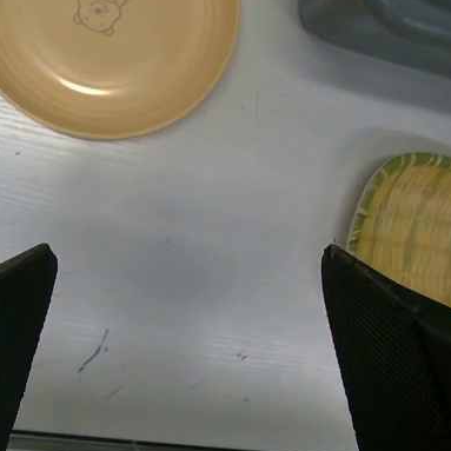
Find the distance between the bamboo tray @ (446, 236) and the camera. About 42.8 cm
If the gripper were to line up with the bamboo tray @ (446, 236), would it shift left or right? Right
